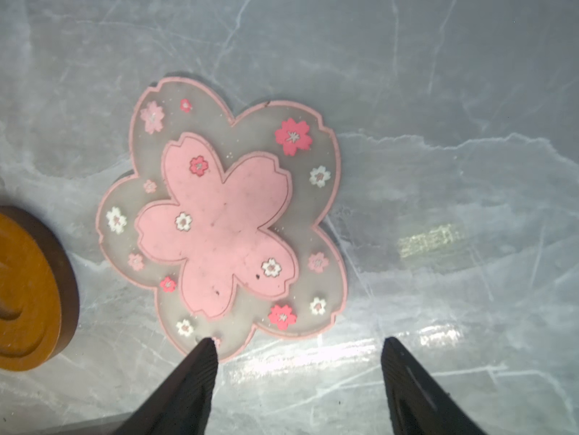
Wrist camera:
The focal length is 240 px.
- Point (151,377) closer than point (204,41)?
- no
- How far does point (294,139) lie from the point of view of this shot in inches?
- The distance between the lens and point (294,139) is 5 inches.
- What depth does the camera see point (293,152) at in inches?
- The estimated depth of point (293,152) from the camera is 5 inches.
